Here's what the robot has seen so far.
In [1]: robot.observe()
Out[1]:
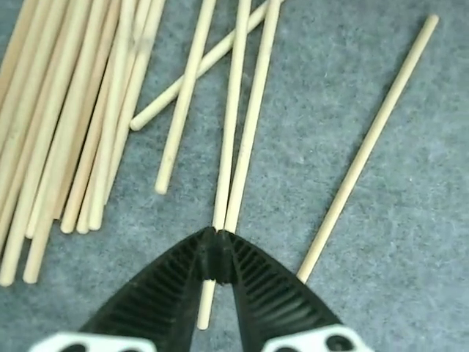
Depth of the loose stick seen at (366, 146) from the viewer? Roughly 172 millimetres
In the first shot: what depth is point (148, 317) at Roughly 83 millimetres
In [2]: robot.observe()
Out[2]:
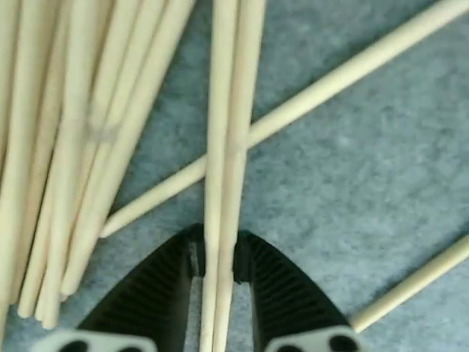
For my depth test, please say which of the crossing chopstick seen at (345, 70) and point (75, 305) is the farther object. Point (75, 305)
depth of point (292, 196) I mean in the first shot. Roughly 172 millimetres
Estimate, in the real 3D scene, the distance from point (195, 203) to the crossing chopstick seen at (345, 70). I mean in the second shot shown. Roughly 68 millimetres
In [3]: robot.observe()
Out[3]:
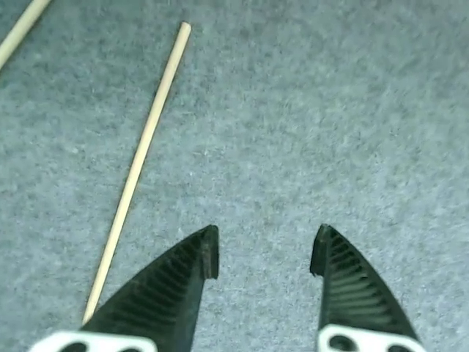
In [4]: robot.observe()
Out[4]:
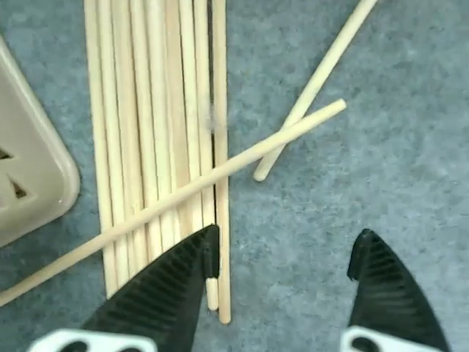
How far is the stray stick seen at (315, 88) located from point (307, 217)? Roughly 58 millimetres
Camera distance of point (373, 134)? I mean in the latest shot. Roughly 146 millimetres
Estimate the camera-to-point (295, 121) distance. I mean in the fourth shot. Roughly 146 millimetres
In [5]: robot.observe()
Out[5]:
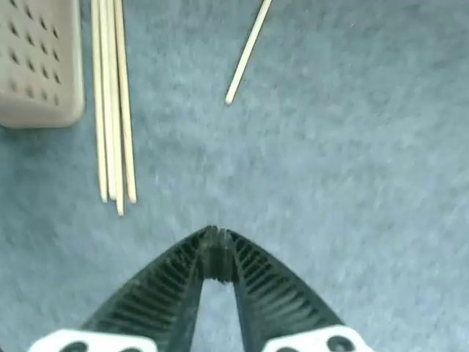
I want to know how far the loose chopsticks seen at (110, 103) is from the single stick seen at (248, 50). Roughly 114 millimetres
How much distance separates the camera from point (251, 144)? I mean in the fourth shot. Roughly 150 millimetres
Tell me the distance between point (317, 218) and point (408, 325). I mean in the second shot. Roughly 69 millimetres
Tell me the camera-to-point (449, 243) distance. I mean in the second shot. Roughly 126 millimetres
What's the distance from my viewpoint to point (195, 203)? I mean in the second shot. Roughly 122 millimetres
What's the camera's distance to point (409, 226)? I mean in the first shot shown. Roughly 178 millimetres
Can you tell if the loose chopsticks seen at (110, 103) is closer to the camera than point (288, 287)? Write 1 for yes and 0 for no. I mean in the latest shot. 0
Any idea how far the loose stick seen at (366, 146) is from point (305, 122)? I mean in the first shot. Roughly 34 millimetres
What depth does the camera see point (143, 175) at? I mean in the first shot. Roughly 166 millimetres
